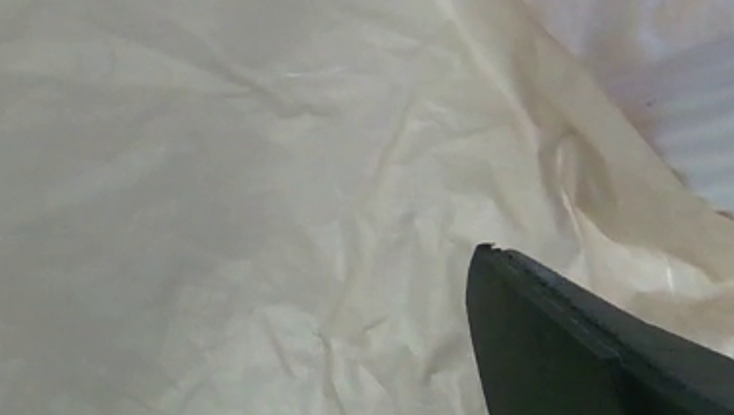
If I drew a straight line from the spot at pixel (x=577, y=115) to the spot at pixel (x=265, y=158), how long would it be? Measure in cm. 14.0
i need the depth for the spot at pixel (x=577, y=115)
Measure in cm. 38.9
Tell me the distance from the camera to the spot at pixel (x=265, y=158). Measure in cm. 36.9
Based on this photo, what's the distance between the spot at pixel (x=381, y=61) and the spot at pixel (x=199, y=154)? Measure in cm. 10.0
